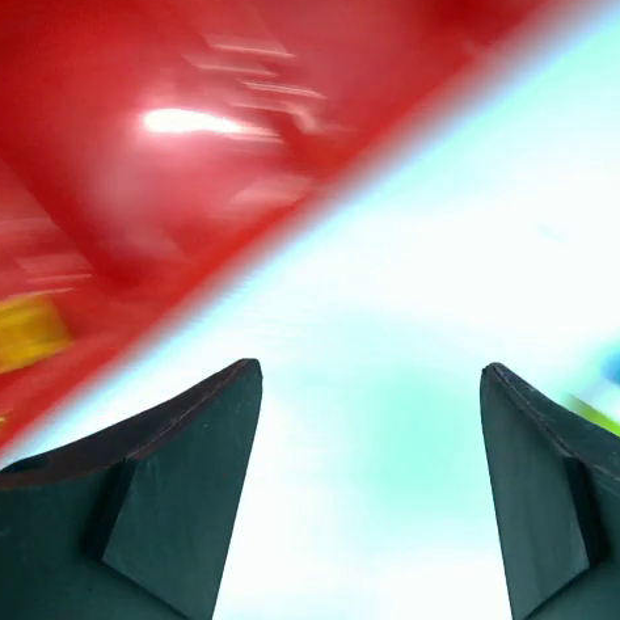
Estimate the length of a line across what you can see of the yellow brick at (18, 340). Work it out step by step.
Real span ~ 3.8 cm
Opposite edges: (1, 300), (29, 365)
Span in the image = sqrt((29 - 1)**2 + (365 - 300)**2) = 71 px
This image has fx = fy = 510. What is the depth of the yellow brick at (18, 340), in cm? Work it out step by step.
Distance from the camera = focal length * real span / span in the image = 510 * 3.8 / 71 = 27.3 cm
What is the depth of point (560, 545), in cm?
7.9
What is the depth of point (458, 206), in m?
0.303
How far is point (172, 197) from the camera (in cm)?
28.1
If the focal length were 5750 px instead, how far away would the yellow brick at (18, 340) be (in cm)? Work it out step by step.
Distance from the camera = focal length * real span / span in the image = 5750 * 3.8 / 71 = 307.7 cm
